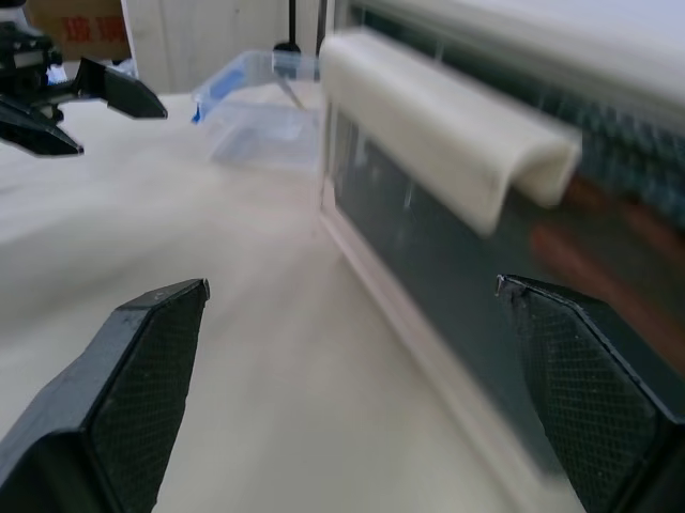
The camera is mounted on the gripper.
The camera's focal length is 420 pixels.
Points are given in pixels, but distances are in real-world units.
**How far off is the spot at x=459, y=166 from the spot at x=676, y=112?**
54 mm

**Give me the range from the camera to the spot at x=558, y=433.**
77 mm

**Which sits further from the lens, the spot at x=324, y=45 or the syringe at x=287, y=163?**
syringe not found

